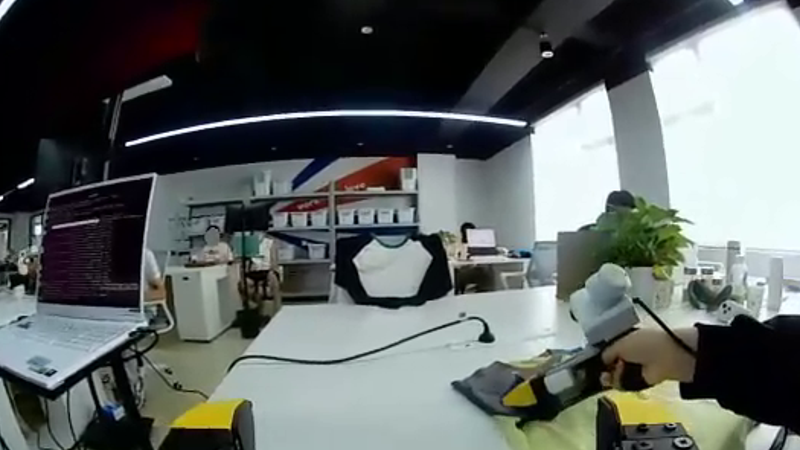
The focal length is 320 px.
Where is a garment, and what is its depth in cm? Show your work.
Position in the image: (381, 275)
Edges: (335, 273), (448, 270)
Size in pixels = sqrt((448 - 335)^2 + (273 - 270)^2) = 113 px
Real size: about 46.3 cm
Distance = focal length * real size / size in pixels = 320 * 46.3 / 113 = 131.1 cm
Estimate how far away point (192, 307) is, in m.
2.636
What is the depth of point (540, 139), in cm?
426.2
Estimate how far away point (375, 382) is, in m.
0.496
